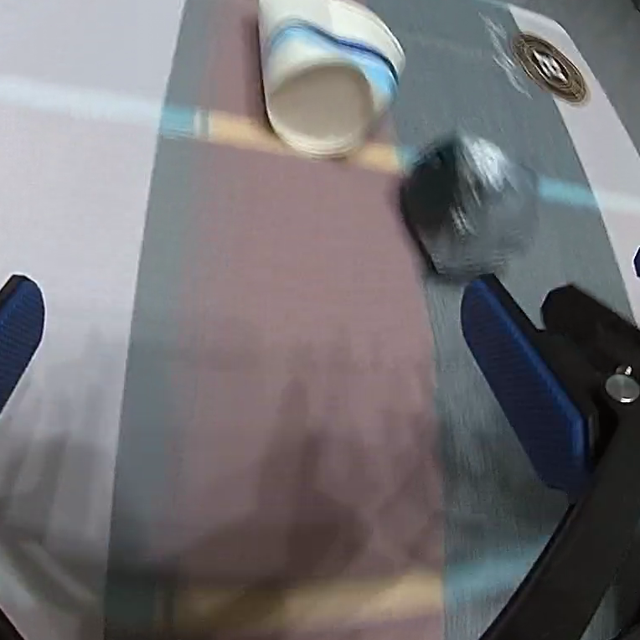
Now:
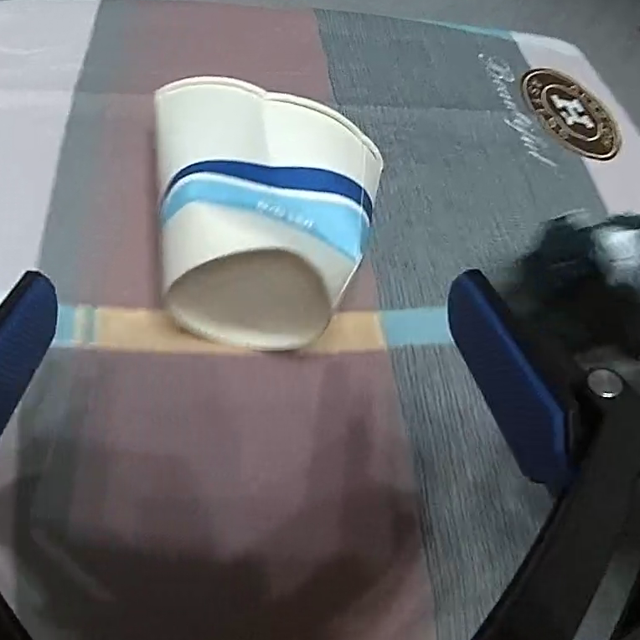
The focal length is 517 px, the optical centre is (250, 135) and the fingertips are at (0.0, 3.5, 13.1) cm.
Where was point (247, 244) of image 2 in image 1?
[326, 61]
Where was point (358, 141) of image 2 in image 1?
[390, 40]
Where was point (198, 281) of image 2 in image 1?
[289, 91]
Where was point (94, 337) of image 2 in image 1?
[208, 131]
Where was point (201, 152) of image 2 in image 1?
[294, 18]
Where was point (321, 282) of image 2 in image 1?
[369, 91]
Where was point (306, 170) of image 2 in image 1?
[357, 43]
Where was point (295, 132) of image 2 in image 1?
[350, 22]
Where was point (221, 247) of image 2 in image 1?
[309, 62]
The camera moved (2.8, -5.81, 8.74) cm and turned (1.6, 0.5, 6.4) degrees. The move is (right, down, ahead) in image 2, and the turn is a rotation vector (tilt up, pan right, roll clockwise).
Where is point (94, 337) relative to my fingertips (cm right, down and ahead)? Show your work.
In image 1: (208, 131)
Lens distortion: too large to triangulate
Estimated depth ≈ 15.1 cm
Right of the camera ≈ -5.0 cm
Down from the camera ≈ 6.5 cm
Offset = (right, down, depth) - fingertips = (-5.0, 6.5, 15.1) - (0.0, 3.5, 13.1) = (-5.0, 3.0, 2.0) cm
Would the fingertips close on that exact spot? no
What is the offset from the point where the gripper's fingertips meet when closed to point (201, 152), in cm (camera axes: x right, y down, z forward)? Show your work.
In image 1: (294, 18)
Lens distortion: small
Corrected for the turn = (294, 18) rotated by (-1.6, -0.5, -6.4) degrees = (277, 29)
Disparity in y = 29 - 152 = -123 px
Pixels from centre = 29 - 135 = -106 px
Depth = (focal length · move down - pixels from centre · move ahead) / disparity = (517 · (-5.81) - (-106) · 8.74) / (-123) = (-3003.77 - (-926.44)) / (-123) = -2077.33 / (-123) = 16.9 cm
Right of the camera = (x - centre x) · depth / focal length = (201 - 250) · 16.9 / 517 = -1.6 cm
Down from the camera = (y - centre y) · depth / focal length = (152 - 135) · 16.9 / 517 = 0.6 cm
Offset = (right, down, depth) - fingertips = (-1.6, 0.6, 16.9) - (0.0, 3.5, 13.1) = (-1.6, -2.9, 3.8) cm
Would the fingertips close on that exact spot? no
